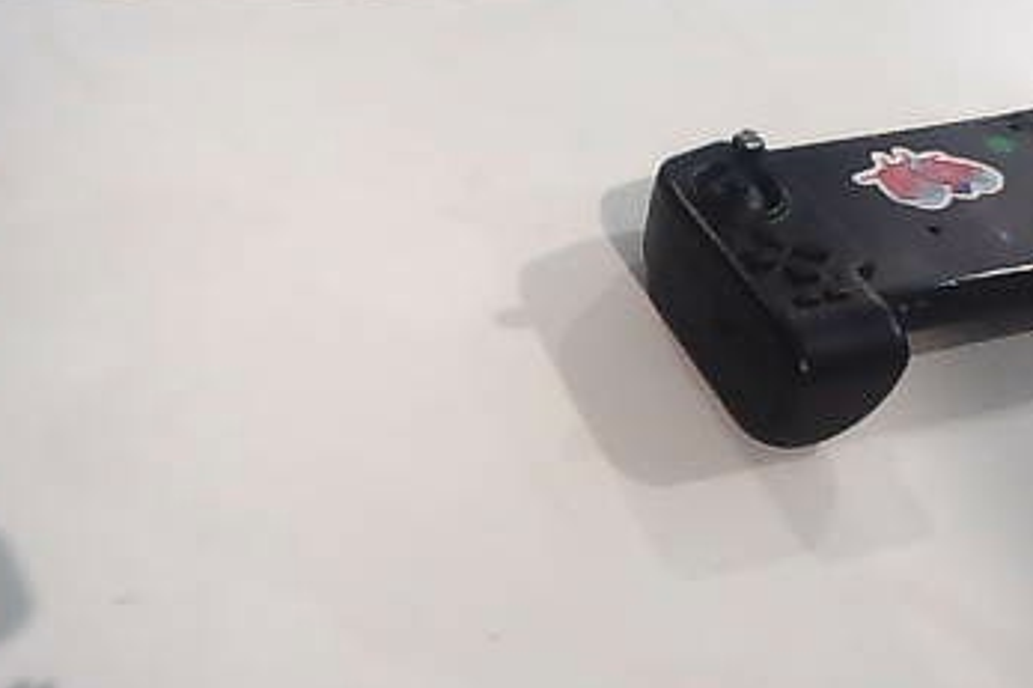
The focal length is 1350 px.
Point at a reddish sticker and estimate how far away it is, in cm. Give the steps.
Pixel: (918, 180)
Opposite edges: (873, 166), (989, 195)
Size in pixels = sqrt((989 - 873)^2 + (195 - 166)^2) = 120 px
Physical size: about 3.8 cm
Depth = focal length * physical size / size in pixels = 1350 * 3.8 / 120 = 42.8 cm
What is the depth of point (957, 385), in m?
0.425
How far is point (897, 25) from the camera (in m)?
0.590
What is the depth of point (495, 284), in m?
0.444
